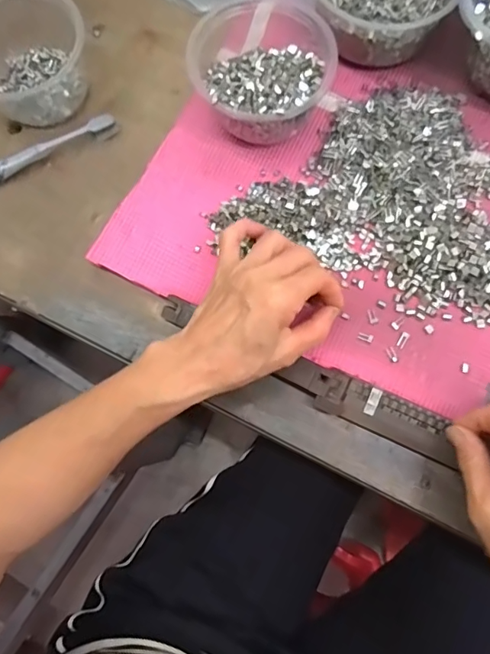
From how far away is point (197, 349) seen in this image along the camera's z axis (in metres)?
0.320

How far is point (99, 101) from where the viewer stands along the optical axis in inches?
18.26

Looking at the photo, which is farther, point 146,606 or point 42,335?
point 42,335

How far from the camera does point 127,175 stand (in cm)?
43.4

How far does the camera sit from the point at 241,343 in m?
0.314

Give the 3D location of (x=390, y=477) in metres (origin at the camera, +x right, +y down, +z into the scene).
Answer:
(0.114, 0.117, 0.355)

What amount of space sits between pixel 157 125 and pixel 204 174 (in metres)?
0.070

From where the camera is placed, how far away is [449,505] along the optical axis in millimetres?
344

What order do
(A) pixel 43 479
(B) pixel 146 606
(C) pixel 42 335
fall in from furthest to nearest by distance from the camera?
(C) pixel 42 335, (B) pixel 146 606, (A) pixel 43 479

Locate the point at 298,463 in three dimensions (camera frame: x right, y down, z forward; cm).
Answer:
(5.7, 14.1, 48.0)

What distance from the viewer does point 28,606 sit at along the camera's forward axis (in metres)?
0.844

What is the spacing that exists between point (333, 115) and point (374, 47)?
6.5 centimetres

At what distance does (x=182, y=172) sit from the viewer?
426 mm

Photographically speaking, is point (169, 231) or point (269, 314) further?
point (169, 231)

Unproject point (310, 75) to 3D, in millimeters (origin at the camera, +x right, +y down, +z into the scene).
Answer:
(54, -200, 382)

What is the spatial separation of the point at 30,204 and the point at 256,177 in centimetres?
20.0

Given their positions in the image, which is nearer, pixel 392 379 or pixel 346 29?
pixel 392 379

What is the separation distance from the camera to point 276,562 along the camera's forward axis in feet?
1.468

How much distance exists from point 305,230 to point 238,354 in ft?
0.436

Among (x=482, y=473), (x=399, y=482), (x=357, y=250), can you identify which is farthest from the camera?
(x=357, y=250)

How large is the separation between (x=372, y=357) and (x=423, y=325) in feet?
0.160

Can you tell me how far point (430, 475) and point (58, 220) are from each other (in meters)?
0.378

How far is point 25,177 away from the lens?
0.449 meters
